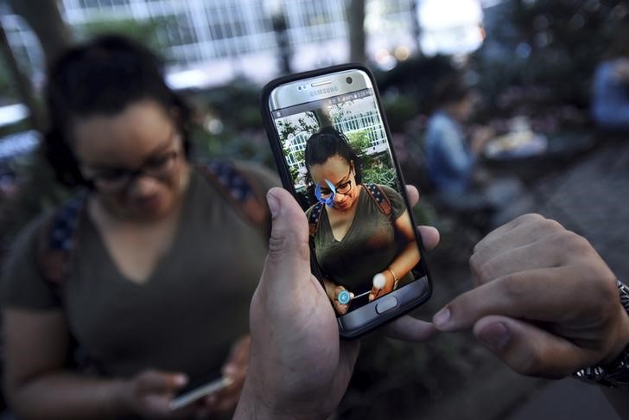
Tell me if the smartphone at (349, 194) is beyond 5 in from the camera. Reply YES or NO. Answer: YES.
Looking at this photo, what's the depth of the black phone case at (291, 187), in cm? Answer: 30.3
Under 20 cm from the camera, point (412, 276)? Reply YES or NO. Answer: NO.
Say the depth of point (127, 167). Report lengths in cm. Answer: 43.8
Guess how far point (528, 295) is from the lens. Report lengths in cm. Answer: 25.7
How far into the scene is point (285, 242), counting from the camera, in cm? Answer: 27.8
